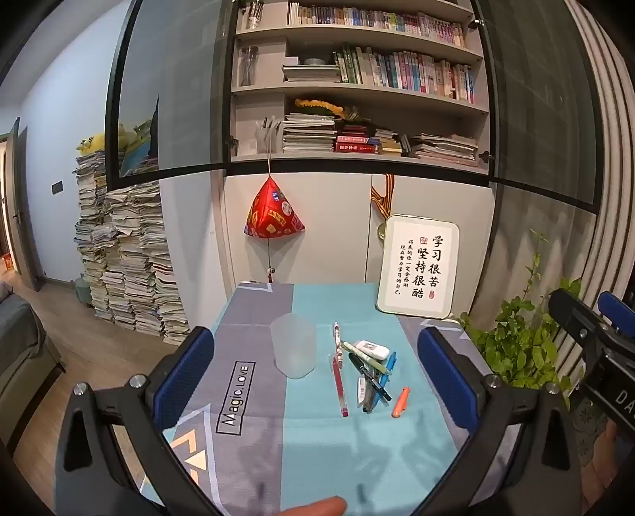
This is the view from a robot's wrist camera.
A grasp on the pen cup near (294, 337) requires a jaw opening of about 7.1 cm.
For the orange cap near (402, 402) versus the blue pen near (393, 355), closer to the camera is the orange cap.
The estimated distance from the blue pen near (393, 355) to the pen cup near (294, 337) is 20.3 cm.
